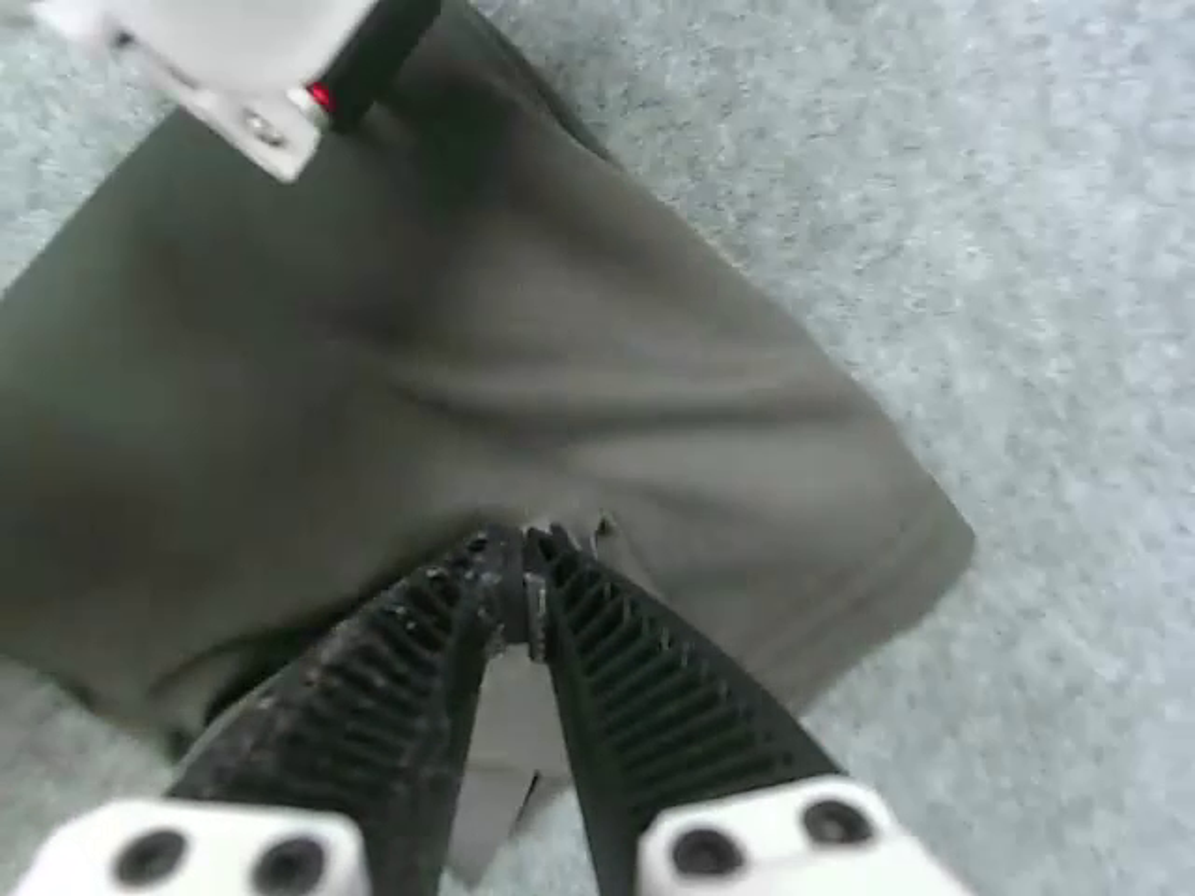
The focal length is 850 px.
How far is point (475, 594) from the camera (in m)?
0.113
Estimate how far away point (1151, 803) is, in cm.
23.8
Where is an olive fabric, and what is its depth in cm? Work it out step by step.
Location: (271, 387)
Opposite edges: (173, 747), (682, 225)
Size in pixels = sqrt((682 - 173)^2 + (747 - 225)^2) = 729 px
Actual size ≈ 16.7 cm
Distance from the camera = focal length * actual size / size in pixels = 850 * 16.7 / 729 = 19.5 cm
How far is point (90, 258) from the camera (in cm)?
18.1
